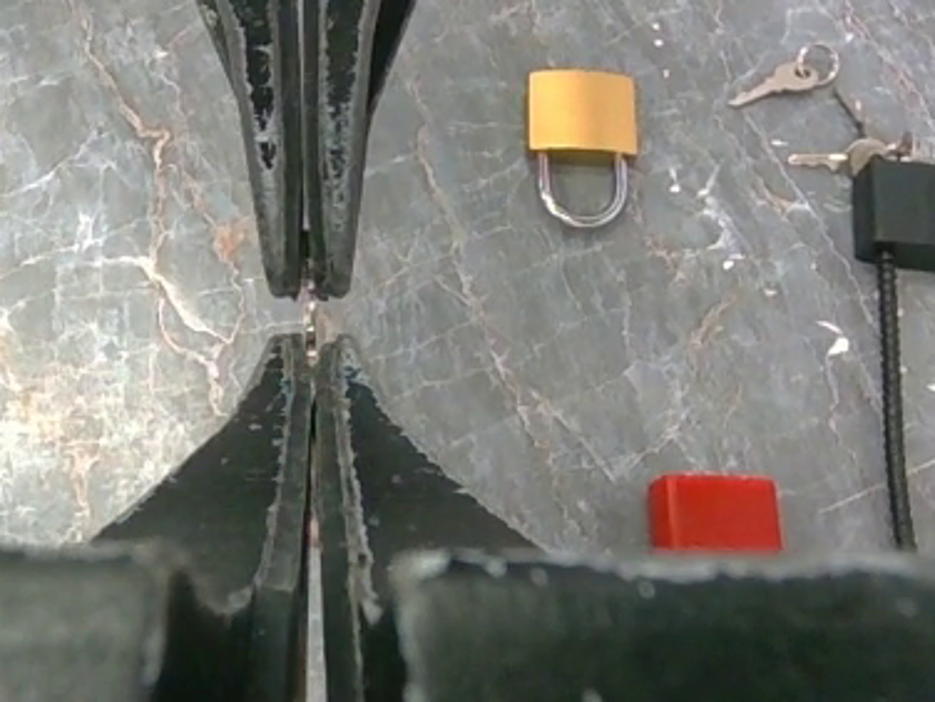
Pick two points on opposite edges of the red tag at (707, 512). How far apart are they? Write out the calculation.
Actual size ≈ 3.6 cm
Edge pixels: (647, 512), (779, 512)
Apparent size = 779 - 647 = 132 px
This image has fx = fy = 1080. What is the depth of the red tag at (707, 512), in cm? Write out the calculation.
Distance = focal length * actual size / apparent size = 1080 * 3.6 / 132 = 29.5 cm
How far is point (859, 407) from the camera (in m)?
0.332
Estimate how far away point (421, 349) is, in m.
0.337
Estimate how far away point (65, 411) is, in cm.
32.5
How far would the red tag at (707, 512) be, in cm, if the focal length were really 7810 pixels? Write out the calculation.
Distance = focal length * actual size / apparent size = 7810 * 3.6 / 132 = 213.0 cm
